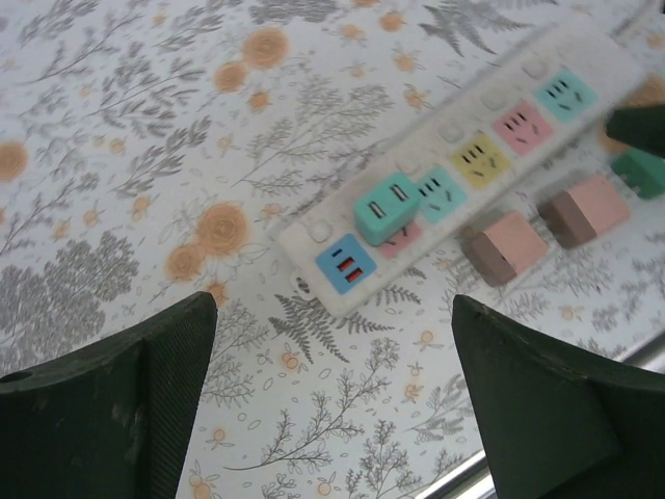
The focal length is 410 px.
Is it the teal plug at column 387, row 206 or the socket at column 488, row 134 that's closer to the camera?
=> The teal plug is nearer.
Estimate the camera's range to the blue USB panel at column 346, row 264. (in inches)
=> Around 11.8 inches.
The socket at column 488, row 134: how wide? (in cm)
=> About 7.9 centimeters, judging by the image.
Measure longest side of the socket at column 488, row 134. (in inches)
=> I make the socket at column 488, row 134 about 11.7 inches.
